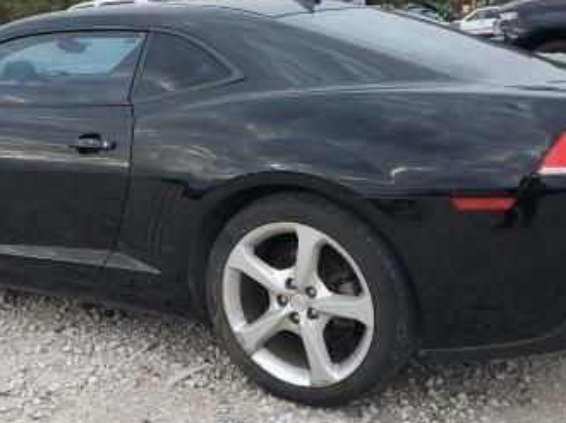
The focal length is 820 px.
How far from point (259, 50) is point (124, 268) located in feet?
3.01

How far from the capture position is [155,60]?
9.66 ft

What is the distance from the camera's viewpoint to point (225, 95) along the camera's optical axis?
9.05ft

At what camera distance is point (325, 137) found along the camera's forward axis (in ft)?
8.24

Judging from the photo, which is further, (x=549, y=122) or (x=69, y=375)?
(x=69, y=375)

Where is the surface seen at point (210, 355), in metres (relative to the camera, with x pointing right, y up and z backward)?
(-0.28, -0.55, -3.13)

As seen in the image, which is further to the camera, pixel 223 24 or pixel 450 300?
pixel 223 24

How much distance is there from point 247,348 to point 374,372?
17.6 inches

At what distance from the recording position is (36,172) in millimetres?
3037

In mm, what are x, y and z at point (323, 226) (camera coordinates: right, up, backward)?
(121, -47, -2514)

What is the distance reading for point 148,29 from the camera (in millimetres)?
2987

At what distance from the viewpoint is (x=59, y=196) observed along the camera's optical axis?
3001mm

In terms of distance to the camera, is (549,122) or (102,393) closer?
(549,122)

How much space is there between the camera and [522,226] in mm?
2321

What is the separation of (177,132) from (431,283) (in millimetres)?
986

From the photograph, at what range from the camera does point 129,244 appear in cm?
290

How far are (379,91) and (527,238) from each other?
624mm

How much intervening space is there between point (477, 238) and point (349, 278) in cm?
48

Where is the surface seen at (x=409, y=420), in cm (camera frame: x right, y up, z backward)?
(40, -67, -265)

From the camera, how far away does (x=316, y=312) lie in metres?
2.60

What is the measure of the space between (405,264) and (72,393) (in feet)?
4.20
